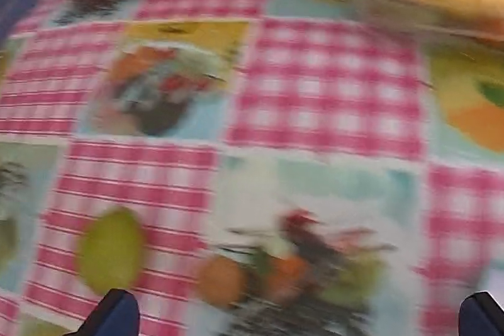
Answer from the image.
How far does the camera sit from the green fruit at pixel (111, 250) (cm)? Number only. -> 18.4
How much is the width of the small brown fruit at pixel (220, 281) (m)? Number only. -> 0.027
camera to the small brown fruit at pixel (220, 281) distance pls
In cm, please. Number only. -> 18.5
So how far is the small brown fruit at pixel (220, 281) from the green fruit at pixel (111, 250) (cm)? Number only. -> 6.1
